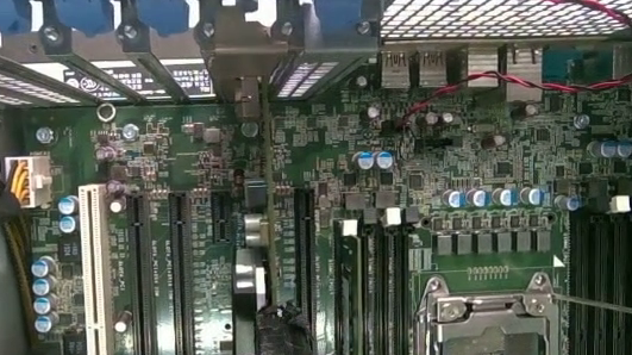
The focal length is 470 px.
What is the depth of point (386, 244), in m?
0.234
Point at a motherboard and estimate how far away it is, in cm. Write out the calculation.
Location: (413, 238)
Edge pixels: (34, 226), (571, 247)
Apparent size = sqrt((571 - 34)^2 + (247 - 226)^2) = 537 px
Real size ≈ 27.5 cm
Depth = focal length * real size / apparent size = 470 * 27.5 / 537 = 24.1 cm
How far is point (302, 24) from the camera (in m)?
0.123
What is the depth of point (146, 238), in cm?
23.2
